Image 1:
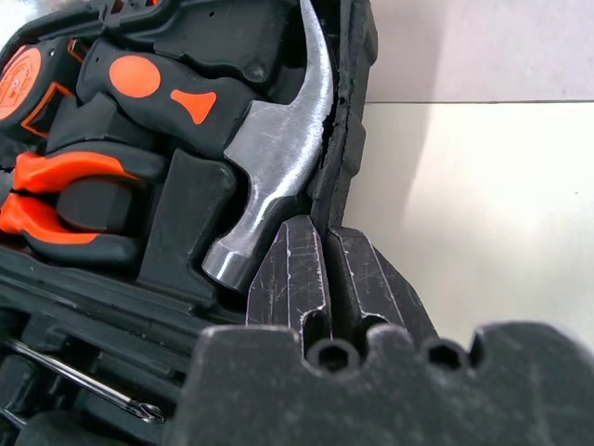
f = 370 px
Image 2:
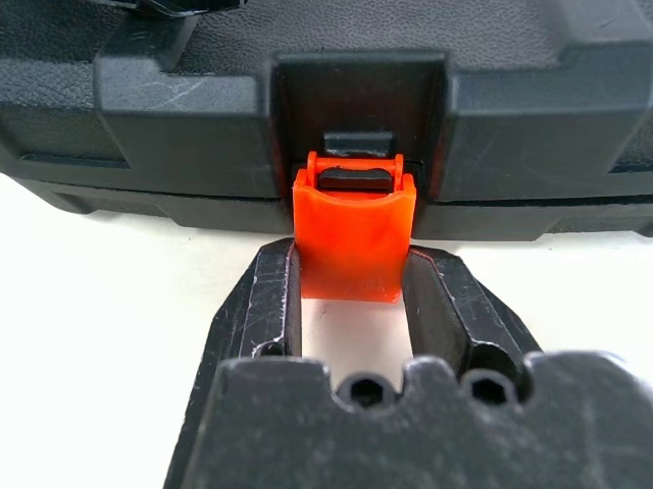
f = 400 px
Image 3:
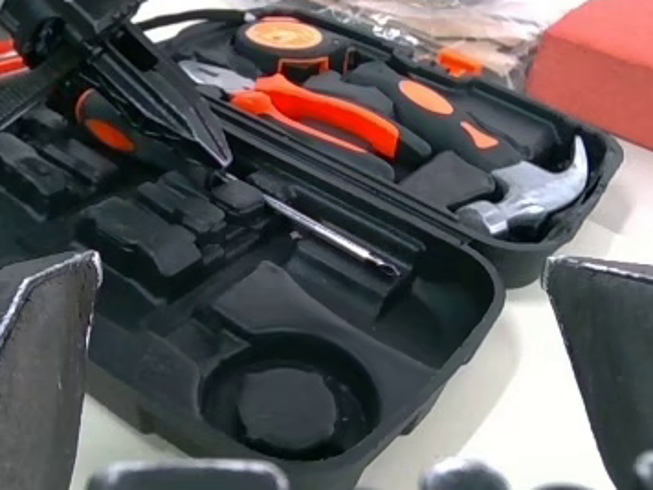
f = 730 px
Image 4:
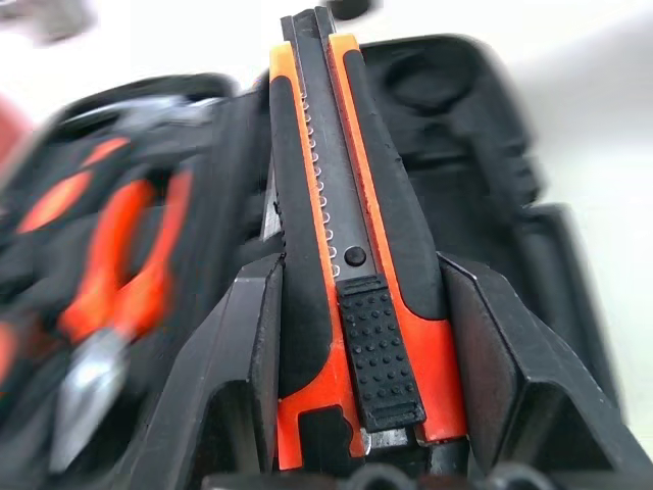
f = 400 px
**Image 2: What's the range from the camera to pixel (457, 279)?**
7.7 cm from the camera.

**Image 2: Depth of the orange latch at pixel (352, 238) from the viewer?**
About 9.2 cm.

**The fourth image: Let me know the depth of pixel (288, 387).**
8.0 cm, roughly.

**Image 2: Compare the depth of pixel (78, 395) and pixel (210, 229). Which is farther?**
Pixel (210, 229).

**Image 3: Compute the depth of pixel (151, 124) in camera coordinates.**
Its depth is about 31.5 cm.

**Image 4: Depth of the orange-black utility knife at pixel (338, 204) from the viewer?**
Looks like 10.3 cm.

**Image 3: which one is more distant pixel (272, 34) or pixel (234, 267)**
Pixel (272, 34), it's more distant.

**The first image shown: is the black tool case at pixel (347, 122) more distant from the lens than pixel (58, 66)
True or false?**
false

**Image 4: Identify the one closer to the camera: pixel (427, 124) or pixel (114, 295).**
Pixel (114, 295) is closest.

